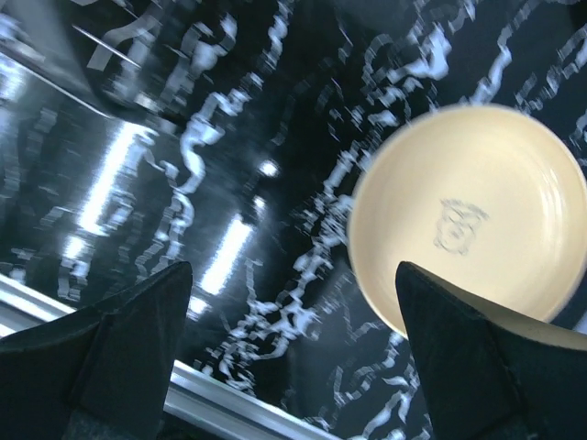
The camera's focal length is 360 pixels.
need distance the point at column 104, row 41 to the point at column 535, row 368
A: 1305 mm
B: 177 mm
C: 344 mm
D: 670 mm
C: 344 mm
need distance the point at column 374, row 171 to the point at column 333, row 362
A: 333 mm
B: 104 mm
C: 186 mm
C: 186 mm
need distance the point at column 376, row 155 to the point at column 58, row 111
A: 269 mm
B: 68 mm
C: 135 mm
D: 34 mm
A: 269 mm
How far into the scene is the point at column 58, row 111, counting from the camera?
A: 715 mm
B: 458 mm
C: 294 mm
C: 294 mm
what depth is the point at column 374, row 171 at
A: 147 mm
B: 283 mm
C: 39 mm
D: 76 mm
B: 283 mm
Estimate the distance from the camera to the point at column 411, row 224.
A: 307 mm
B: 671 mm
A: 307 mm
